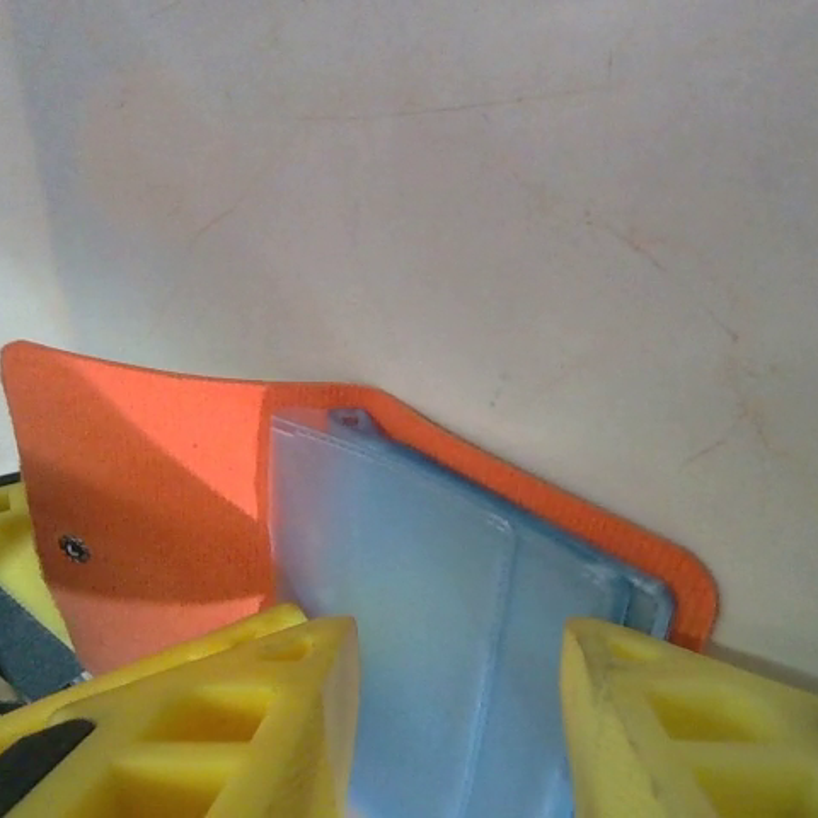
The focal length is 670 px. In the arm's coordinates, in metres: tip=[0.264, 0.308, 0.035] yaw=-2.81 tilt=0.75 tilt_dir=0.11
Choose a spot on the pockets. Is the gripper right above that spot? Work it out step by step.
Pockets: at (420, 563)
Going straight down, the gripper lands at: (527, 600)
Gap right in the picture ≈ -0.023 m
Gap up in the picture ≈ -0.002 m
Picture right, in the arm's axes = (cos(yaw), sin(yaw)) = (cos(-2.81), sin(-2.81)) = (-0.946, -0.326)
Picture up, in the arm's axes = (-sin(yaw), cos(yaw)) = (0.326, -0.946)
Move = gap right × picture right + gap up × picture up = -0.023 × (-0.946, -0.326) + (-0.002) × (0.326, -0.946) = (0.021, 0.009) m
Target = tip + move = (0.264, 0.308) + (0.021, 0.009) = (0.285, 0.317) m
Distance to move = √(0.021² + 0.009²) = 0.023 m
Lined up (within 0.02 m)? 0.023 ≥ 0.02, so no
